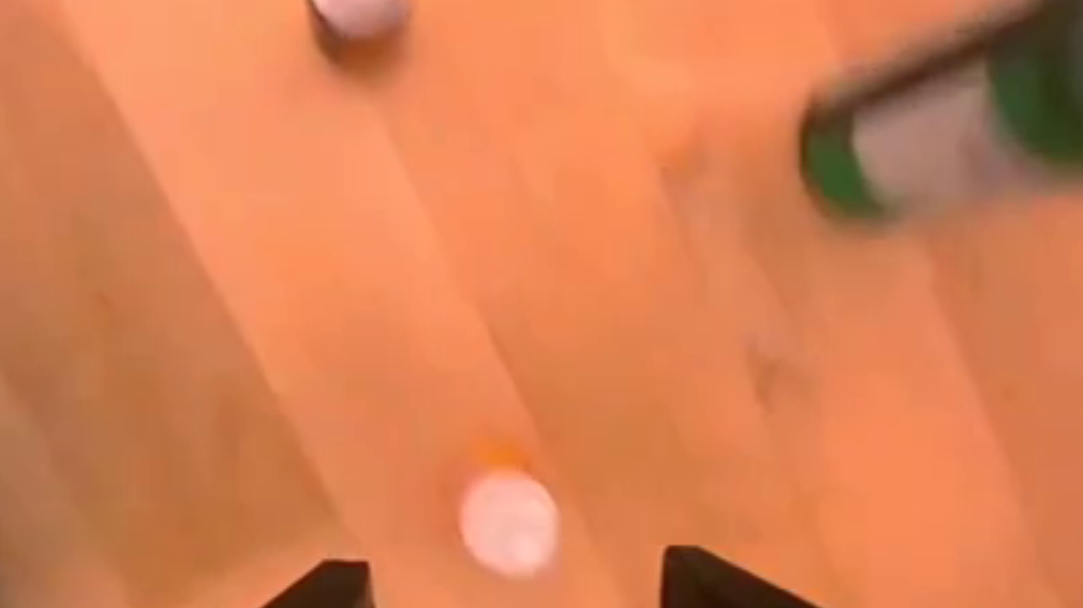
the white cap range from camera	0.148 m
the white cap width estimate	0.017 m
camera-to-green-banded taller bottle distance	0.123 m
